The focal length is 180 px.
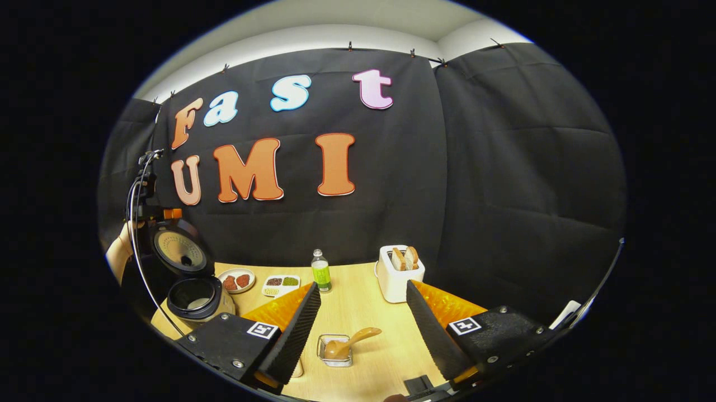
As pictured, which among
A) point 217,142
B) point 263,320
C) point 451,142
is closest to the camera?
point 263,320

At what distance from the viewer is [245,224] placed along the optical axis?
75.2 centimetres

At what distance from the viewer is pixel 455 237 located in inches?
31.86

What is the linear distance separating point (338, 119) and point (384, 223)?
57.6cm

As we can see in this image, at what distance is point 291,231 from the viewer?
2.596 feet

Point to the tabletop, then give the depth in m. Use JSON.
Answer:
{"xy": [358, 290], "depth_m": 0.612}

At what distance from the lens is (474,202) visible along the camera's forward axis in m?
0.703

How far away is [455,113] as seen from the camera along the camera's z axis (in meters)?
0.719

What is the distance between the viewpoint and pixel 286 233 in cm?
79.1

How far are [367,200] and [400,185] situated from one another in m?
0.172

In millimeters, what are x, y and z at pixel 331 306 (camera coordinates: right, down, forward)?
(-95, 398, 523)

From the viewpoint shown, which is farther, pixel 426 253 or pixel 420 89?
pixel 426 253

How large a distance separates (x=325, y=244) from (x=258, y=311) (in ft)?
2.506

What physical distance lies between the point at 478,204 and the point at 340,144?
2.227ft

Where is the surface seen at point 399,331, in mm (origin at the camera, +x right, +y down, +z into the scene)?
(114, 415, 385)

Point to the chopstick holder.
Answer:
(335, 350)

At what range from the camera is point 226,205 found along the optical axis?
0.713 metres

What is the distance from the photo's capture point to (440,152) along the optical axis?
79.4cm

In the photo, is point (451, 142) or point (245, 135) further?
point (451, 142)
